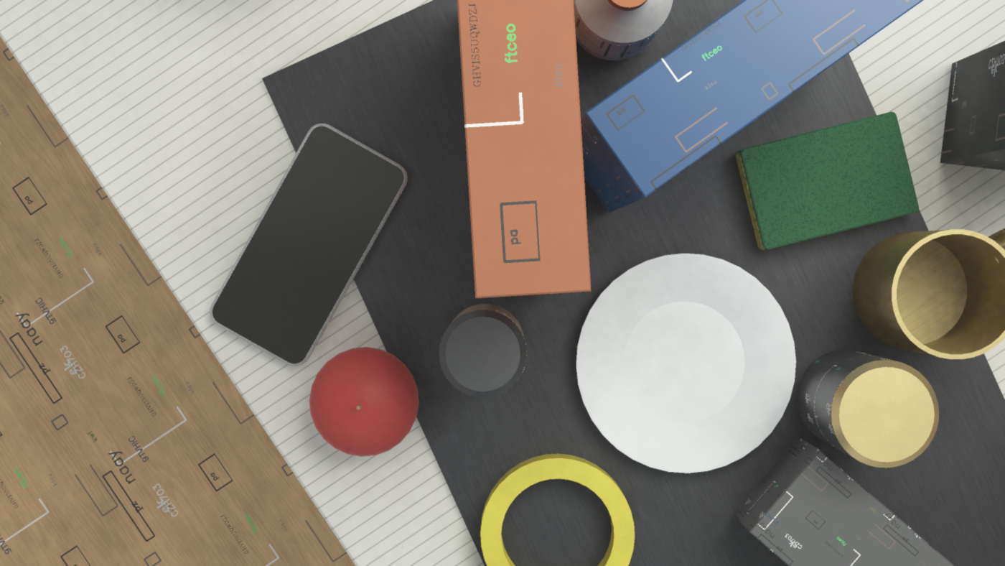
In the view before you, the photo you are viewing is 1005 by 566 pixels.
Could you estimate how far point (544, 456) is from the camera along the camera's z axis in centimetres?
108.1

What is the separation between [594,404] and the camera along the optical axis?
107.4 cm

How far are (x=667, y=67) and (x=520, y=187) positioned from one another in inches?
4.48

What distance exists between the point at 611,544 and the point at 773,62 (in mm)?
399

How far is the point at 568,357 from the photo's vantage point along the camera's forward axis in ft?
3.57

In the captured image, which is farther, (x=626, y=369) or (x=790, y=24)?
(x=626, y=369)

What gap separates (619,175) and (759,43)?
10.4cm

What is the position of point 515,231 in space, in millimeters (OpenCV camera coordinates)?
(6, -25, 759)

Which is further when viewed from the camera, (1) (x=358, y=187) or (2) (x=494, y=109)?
(1) (x=358, y=187)

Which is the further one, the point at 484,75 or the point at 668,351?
the point at 668,351

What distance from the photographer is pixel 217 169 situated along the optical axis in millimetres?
1090

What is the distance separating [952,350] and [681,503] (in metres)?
0.21

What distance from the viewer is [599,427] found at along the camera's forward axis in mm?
1073

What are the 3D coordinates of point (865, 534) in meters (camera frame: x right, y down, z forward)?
(0.232, 0.160, 1.015)

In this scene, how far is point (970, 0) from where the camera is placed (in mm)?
1088

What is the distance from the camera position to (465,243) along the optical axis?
1088 millimetres

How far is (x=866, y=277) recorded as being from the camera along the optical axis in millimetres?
1053
